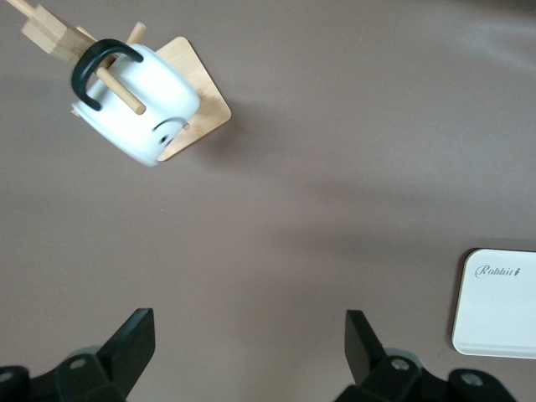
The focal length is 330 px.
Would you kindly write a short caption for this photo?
A mug hangs on a rack at the upper left of a plain surface, with a robot gripper below.
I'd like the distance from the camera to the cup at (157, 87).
11.6 inches.
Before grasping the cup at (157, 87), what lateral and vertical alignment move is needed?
3.7 inches left / 6.2 inches up.
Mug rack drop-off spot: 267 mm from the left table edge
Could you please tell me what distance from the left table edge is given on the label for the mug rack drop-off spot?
The label gives 267 mm from the left table edge.
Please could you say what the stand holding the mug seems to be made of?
The stand seems to be made of light-coloured wood.
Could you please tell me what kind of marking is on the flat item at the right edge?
Dark lettering reading "Rabbit"
